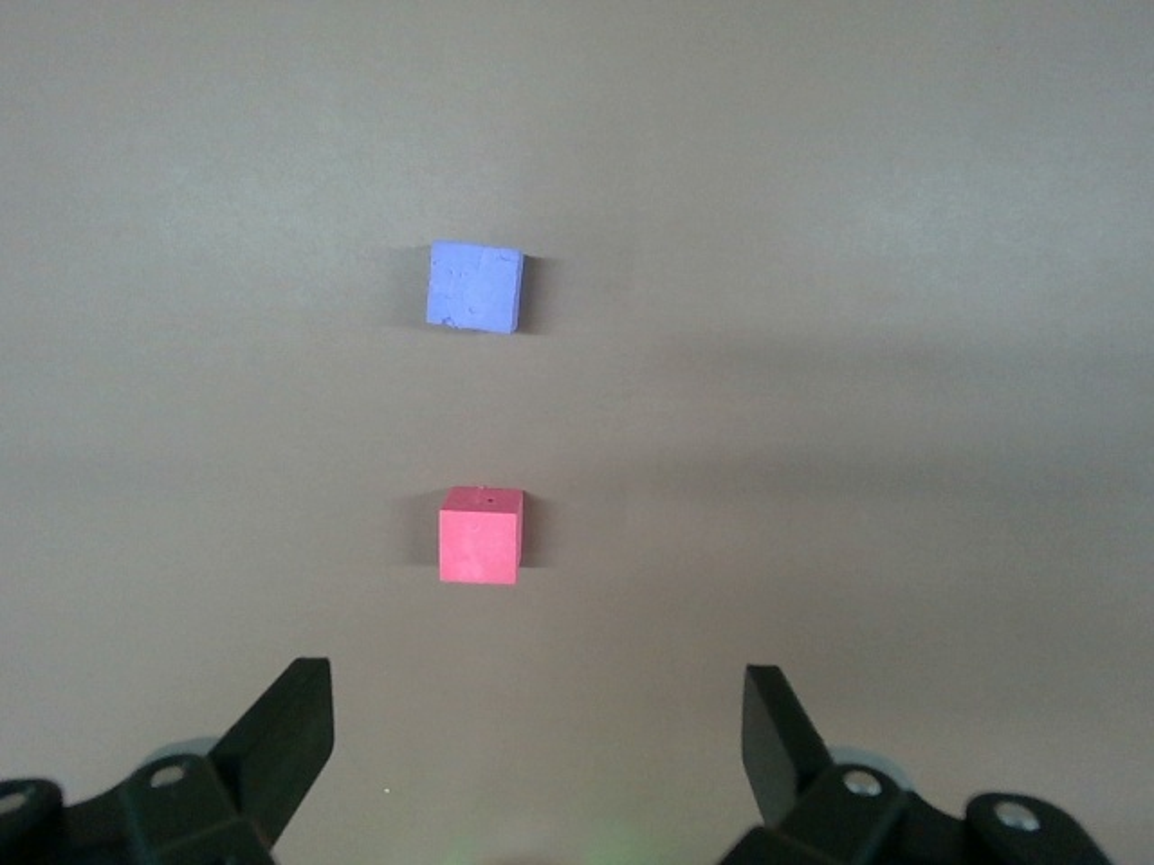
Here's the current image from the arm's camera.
Before I pick it up, is the pink block at (482, 537) wider than 50 mm? (yes/no)
Answer:
yes
The pink block at (482, 537) is how far from the camera? Answer in a sentence.
Answer:
Relative to the camera, the pink block at (482, 537) sits at a depth of 537 mm.
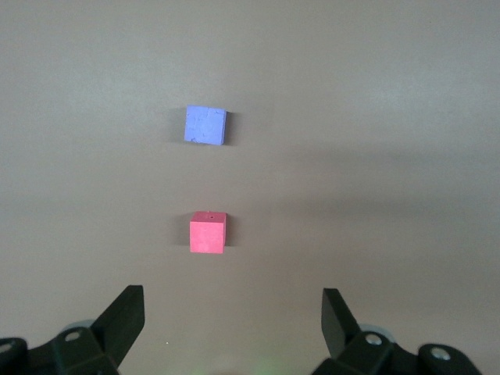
Before I pick it up, is the pink-red cube at (208, 232) wider than 40 mm? (yes/no)
Answer:
yes
The purple-blue cube at (206, 126) is how far from the camera? Answer in a sentence.
Answer:
Relative to the camera, the purple-blue cube at (206, 126) sits at a depth of 499 mm.
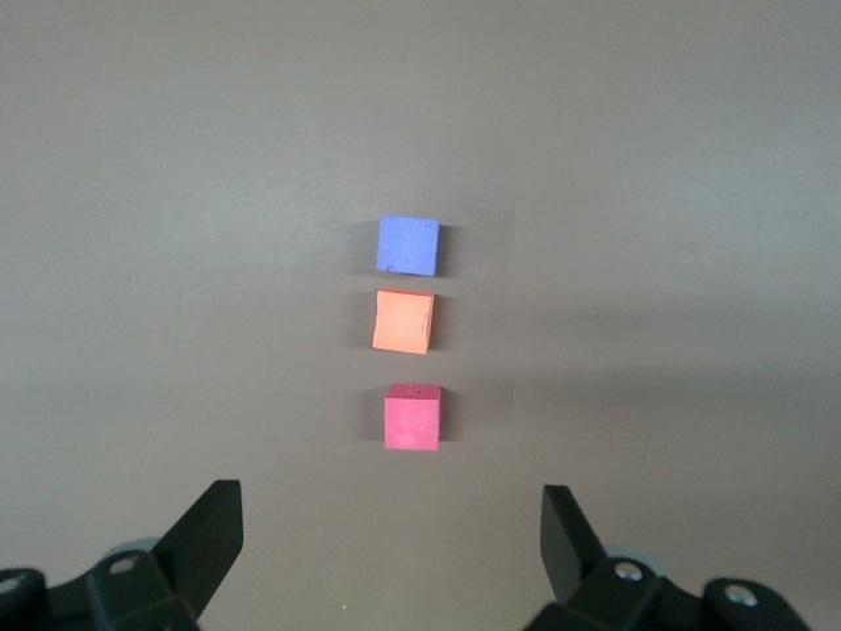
Before I pick it up, is the orange block at (404, 322) wider than 40 mm? (yes/no)
Answer:
yes
The pink-red cube at (410, 418) is how far from the camera? Answer in a sentence.
Answer:
Relative to the camera, the pink-red cube at (410, 418) sits at a depth of 565 mm.
